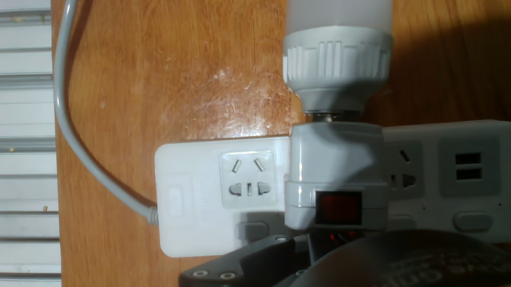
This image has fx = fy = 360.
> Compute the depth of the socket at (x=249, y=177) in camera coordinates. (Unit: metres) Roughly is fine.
0.22
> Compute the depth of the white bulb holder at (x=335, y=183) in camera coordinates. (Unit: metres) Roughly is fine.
0.15
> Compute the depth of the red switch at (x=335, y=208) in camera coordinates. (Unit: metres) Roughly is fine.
0.15
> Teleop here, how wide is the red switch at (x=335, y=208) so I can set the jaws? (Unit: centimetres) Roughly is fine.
2
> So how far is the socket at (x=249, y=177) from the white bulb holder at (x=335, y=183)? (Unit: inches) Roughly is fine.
3
